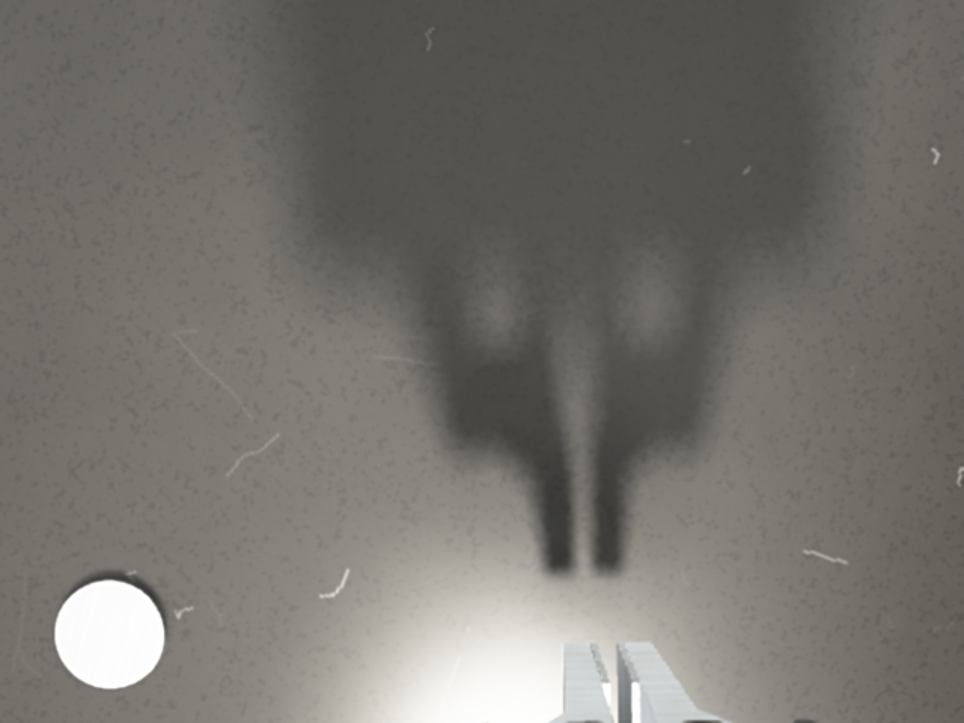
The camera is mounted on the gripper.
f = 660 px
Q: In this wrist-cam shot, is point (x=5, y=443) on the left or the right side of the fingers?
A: Left
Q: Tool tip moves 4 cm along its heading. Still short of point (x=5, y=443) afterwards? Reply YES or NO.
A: NO
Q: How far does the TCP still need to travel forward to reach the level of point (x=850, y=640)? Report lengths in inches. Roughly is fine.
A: 1 in
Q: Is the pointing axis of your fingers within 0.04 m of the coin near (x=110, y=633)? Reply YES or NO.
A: NO
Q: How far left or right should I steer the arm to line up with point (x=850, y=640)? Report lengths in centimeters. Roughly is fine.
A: Right: 6 cm
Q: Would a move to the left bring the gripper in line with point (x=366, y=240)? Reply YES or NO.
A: YES
